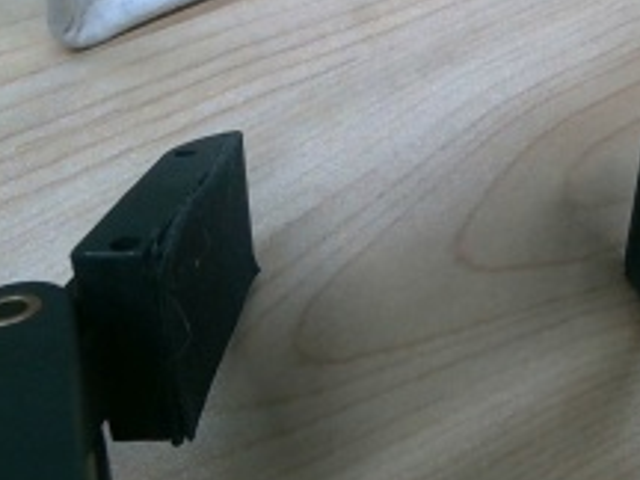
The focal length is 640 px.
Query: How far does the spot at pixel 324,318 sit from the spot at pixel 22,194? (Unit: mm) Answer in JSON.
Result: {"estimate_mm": 55}
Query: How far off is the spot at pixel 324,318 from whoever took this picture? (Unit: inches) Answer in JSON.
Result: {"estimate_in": 4.0}
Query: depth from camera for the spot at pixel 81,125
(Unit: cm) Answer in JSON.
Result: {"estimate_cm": 11.9}
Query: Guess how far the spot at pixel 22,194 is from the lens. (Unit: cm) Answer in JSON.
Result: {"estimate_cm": 11.4}
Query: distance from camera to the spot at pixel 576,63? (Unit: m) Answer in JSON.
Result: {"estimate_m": 0.115}
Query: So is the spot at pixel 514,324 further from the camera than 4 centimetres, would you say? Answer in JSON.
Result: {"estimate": true}
